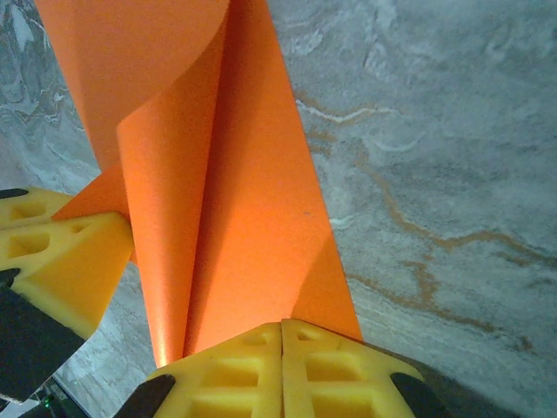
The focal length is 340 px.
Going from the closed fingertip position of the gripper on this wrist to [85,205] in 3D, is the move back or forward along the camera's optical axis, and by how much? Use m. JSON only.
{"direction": "forward", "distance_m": 0.022}

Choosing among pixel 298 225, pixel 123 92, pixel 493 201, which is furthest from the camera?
pixel 123 92

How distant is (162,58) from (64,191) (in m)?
0.123

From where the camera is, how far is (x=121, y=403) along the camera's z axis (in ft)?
0.780

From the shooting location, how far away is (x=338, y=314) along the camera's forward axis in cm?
7.9

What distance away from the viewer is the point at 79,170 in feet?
0.515

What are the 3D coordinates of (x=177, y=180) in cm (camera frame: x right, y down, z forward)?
(-2.5, -0.7, 8.2)

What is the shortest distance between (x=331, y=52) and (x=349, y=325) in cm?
5.8

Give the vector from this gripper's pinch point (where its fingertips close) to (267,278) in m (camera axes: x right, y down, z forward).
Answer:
(-0.004, -0.017, -0.003)

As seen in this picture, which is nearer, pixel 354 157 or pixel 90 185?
pixel 354 157

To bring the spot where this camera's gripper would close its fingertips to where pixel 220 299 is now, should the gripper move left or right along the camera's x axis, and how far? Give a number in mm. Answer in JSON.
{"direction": "left", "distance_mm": 20}

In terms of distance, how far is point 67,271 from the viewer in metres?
0.102

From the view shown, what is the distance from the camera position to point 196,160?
0.081 m

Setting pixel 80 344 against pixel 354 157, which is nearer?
pixel 354 157

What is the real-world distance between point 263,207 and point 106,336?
0.184 meters

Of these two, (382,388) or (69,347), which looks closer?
(382,388)

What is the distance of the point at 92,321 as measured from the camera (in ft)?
0.367

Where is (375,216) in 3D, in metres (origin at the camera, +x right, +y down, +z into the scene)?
(0.019, 0.001, 0.066)

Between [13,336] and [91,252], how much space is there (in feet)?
0.100

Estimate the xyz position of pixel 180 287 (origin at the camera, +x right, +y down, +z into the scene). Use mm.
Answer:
(-31, 24, 106)

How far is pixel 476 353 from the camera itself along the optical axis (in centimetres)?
6.1

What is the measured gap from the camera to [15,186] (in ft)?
0.815

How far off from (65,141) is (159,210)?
0.344 ft

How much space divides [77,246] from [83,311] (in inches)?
0.85

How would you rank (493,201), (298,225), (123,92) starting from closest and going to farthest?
1. (493,201)
2. (298,225)
3. (123,92)

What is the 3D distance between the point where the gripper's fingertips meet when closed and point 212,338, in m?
0.037

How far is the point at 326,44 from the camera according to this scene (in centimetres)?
6.2
